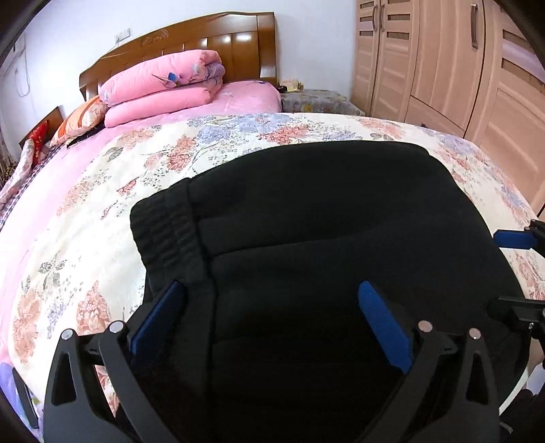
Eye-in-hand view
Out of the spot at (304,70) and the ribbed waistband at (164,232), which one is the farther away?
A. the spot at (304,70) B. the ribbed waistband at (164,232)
A
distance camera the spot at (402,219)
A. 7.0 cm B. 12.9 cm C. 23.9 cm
B
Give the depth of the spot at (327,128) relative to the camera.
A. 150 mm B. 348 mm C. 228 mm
B
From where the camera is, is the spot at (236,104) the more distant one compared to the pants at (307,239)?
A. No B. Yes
B
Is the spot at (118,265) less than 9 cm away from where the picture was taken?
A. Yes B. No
B
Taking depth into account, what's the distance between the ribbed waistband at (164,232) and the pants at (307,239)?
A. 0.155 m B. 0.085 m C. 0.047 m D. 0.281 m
B
